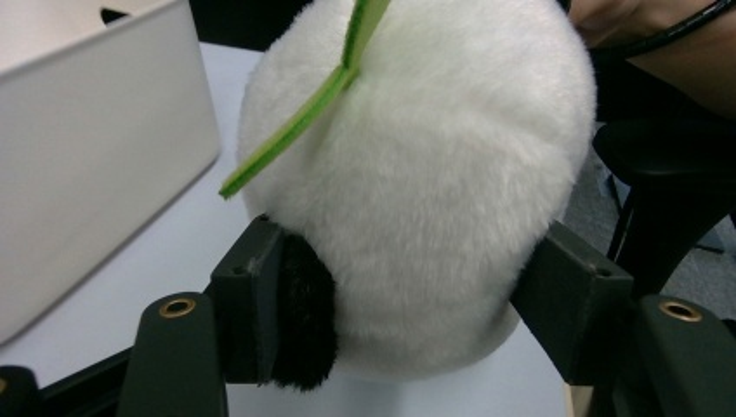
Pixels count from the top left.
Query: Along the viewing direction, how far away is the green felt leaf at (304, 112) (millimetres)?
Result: That's 76 millimetres.
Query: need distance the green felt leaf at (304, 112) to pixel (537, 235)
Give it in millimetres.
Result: About 58 millimetres apart.
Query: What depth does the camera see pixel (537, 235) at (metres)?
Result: That's 0.085 metres.
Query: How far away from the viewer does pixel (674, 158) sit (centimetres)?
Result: Looks like 35.2 centimetres.
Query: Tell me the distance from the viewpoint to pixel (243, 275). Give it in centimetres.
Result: That's 7.1 centimetres.
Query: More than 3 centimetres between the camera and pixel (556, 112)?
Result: Yes.
